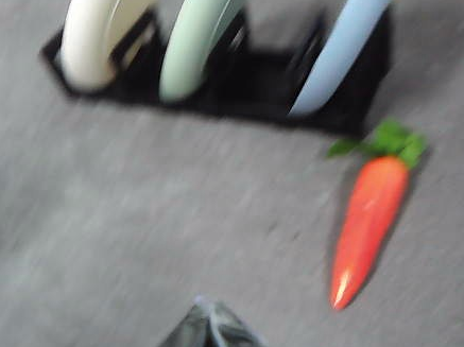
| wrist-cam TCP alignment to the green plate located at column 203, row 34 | Left 0.5 centimetres, up 7.4 centimetres |
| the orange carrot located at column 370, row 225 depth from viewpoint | 39.0 centimetres |
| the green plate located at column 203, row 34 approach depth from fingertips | 36.4 centimetres |
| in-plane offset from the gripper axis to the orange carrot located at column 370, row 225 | Right 13.1 centimetres, down 7.1 centimetres |
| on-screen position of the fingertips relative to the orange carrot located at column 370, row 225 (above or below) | Below |
